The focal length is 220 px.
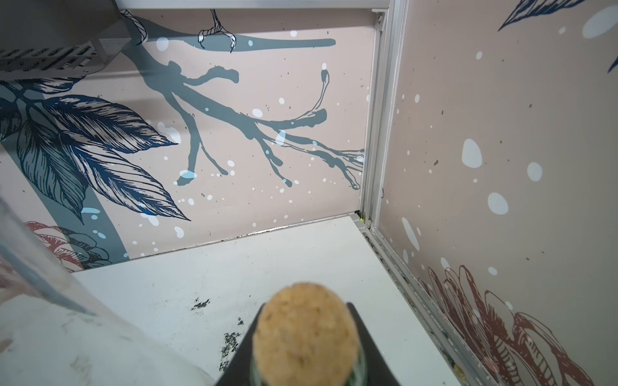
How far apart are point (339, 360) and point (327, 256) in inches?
15.30

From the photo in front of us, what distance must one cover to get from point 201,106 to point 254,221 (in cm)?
26.0

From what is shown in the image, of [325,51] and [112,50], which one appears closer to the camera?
[112,50]

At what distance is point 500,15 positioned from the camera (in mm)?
214

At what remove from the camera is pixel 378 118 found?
448mm

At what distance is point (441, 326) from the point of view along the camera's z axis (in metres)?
0.364

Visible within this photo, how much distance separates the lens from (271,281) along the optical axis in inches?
15.73

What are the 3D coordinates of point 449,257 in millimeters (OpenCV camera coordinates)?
(222, 97, 338)

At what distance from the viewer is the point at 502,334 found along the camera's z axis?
10.86 inches

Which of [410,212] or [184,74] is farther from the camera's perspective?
[410,212]

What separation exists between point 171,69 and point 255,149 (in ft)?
0.606

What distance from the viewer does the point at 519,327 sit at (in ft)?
0.824

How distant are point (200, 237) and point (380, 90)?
1.623 feet

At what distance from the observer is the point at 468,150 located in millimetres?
271

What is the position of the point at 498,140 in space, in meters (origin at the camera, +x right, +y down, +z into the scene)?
(0.207, -0.050, 0.233)

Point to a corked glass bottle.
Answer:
[304, 333]

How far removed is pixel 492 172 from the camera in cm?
24.5
